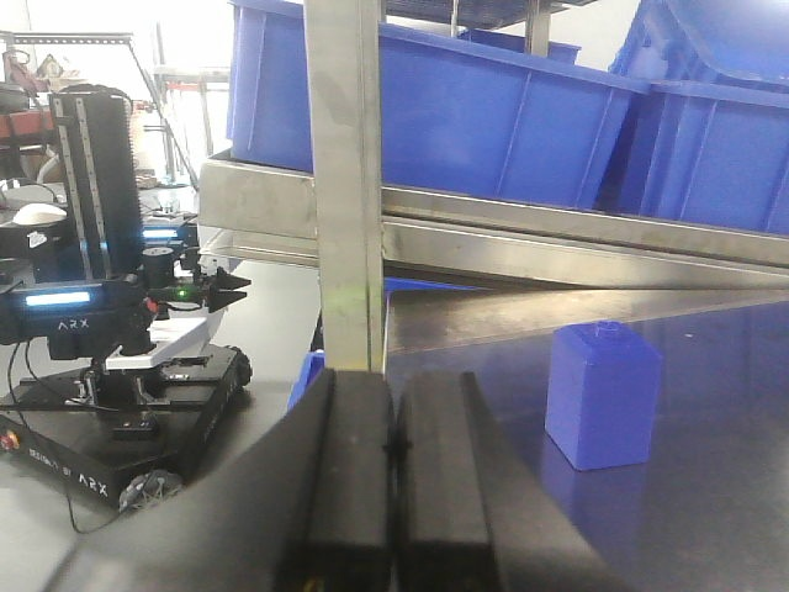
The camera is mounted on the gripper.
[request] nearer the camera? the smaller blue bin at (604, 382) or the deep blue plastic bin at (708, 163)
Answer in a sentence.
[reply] Comparing the smaller blue bin at (604, 382) and the deep blue plastic bin at (708, 163), the smaller distance from the camera belongs to the smaller blue bin.
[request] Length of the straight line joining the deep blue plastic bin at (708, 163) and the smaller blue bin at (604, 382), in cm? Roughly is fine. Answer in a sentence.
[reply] The straight-line distance between the deep blue plastic bin at (708, 163) and the smaller blue bin at (604, 382) is 45 cm.
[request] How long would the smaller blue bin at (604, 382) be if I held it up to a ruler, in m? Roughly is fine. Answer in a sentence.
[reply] The estimated length of the smaller blue bin at (604, 382) is 0.08 m.
